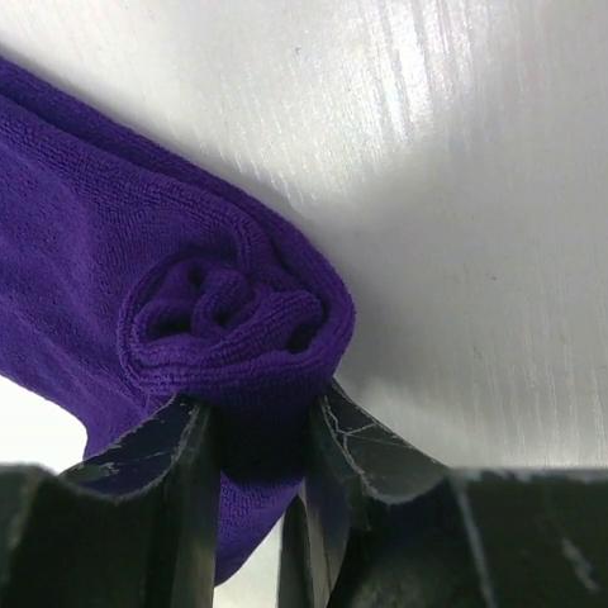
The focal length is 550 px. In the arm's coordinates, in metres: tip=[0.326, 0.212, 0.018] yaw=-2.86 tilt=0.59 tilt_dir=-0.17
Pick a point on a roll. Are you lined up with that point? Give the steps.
Roll: at (234, 317)
Spot straight below the gripper: (286, 340)
Error right in the image ≈ -0.003 m
Error up in the image ≈ 0.021 m
Image right, in the arm's axes = (cos(yaw), sin(yaw)) = (cos(-2.86), sin(-2.86)) = (-0.961, -0.278)
Image up, in the arm's axes = (-sin(yaw), cos(yaw)) = (0.278, -0.961)
Move = error right × image right + error up × image up = -0.003 × (-0.961, -0.278) + 0.021 × (0.278, -0.961) = (0.009, -0.019) m
Target = tip + move = (0.326, 0.212) + (0.009, -0.019) = (0.335, 0.193) m
Distance to move = √(0.009² + (-0.019)²) = 0.021 m
Lined up (within 0.02 m)? 0.021 ≥ 0.02, so no
